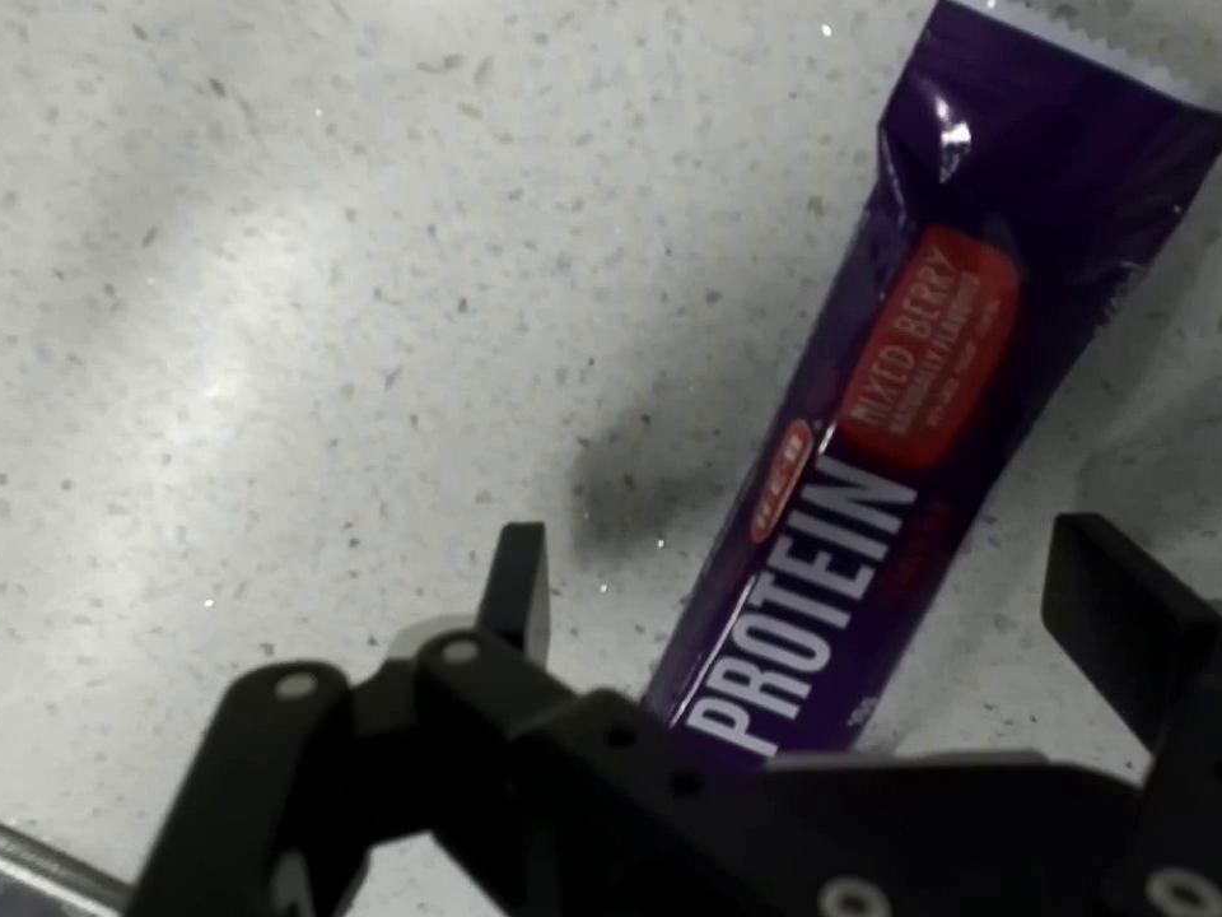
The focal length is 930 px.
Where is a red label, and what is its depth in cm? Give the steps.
Location: (940, 371)
Edges: (878, 460), (988, 243)
Span in the image = sqrt((988 - 878)**2 + (460 - 243)**2) = 243 px
Real span ~ 3.6 cm
Distance = focal length * real span / span in the image = 930 * 3.6 / 243 = 13.8 cm
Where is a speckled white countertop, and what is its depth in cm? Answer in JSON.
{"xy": [180, 254], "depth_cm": 15.9}
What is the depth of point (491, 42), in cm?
14.6
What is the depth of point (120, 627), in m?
0.186
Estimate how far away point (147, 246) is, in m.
0.159
